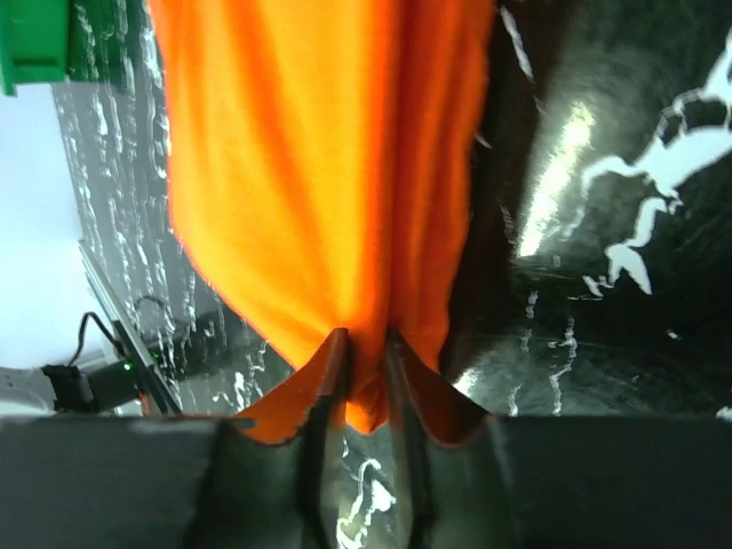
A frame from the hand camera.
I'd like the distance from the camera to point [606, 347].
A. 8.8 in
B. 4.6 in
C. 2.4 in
B
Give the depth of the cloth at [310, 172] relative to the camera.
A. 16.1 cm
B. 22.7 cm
A
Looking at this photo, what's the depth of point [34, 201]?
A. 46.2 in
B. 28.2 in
B
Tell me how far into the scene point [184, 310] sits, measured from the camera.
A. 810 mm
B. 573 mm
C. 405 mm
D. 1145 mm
C
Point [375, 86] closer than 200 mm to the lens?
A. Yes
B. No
A
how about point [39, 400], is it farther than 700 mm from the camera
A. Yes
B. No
B
